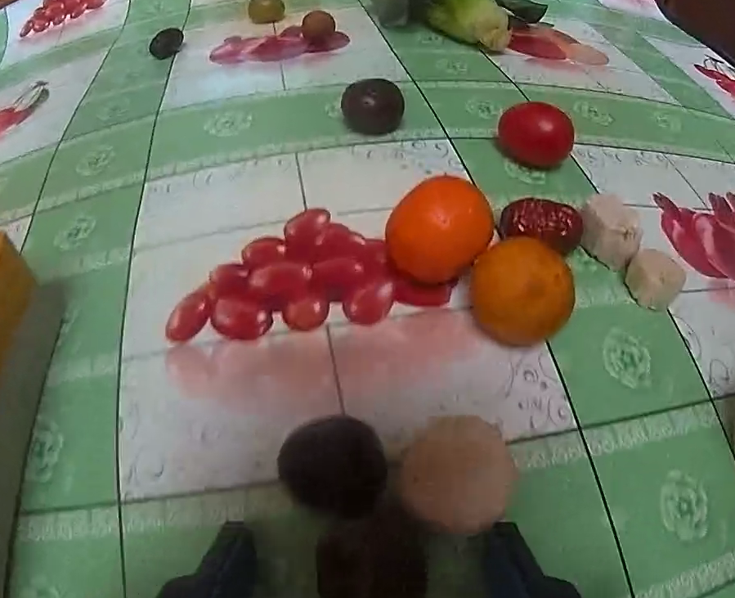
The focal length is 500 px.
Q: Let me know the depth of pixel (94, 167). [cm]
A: 21.4 centimeters
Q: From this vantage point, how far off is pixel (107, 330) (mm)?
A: 154 millimeters
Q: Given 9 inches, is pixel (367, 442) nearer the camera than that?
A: yes
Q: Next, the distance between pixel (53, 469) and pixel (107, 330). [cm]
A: 5.0 centimeters
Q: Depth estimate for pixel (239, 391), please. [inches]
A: 5.5 inches
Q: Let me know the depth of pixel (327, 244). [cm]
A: 17.6 centimeters
